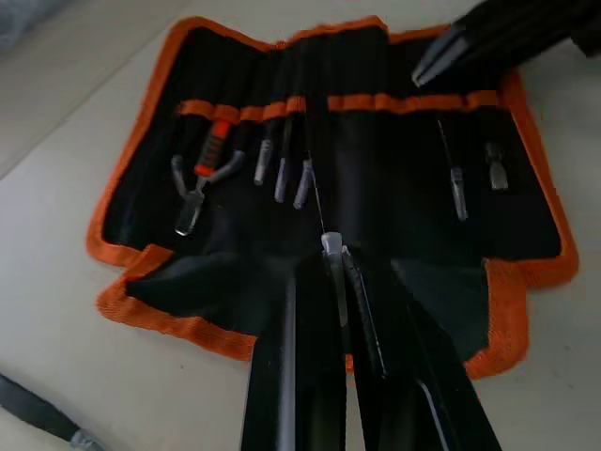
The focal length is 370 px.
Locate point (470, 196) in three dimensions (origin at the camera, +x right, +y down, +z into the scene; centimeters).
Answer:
(7.0, -1.2, 15.3)

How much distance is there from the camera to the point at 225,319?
0.14 metres

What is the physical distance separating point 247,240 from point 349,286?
0.08 meters

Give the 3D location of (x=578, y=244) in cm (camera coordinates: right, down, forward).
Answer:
(10.1, 0.7, 13.3)

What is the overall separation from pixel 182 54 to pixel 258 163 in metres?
0.10

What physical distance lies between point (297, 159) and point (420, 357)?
0.434ft

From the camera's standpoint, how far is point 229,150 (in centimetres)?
19.1

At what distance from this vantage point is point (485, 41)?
159mm

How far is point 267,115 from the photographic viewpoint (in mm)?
196

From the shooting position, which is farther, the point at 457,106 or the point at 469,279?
the point at 457,106

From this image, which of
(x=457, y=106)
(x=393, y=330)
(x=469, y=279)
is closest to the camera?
(x=393, y=330)

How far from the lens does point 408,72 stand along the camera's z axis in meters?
0.19

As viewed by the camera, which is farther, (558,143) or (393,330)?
(558,143)

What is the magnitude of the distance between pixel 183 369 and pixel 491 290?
109mm

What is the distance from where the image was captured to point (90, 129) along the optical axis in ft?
0.73

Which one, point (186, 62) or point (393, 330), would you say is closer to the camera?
point (393, 330)

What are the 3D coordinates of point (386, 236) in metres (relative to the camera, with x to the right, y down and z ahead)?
(0.035, 0.005, 0.149)

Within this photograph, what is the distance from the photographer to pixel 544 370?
0.372 ft

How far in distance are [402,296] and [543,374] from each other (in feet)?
0.25

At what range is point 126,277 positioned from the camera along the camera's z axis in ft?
0.51

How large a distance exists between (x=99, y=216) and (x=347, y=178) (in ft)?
0.40

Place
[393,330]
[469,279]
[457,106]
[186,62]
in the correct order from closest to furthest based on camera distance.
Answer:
[393,330], [469,279], [457,106], [186,62]

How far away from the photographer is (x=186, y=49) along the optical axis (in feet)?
0.75
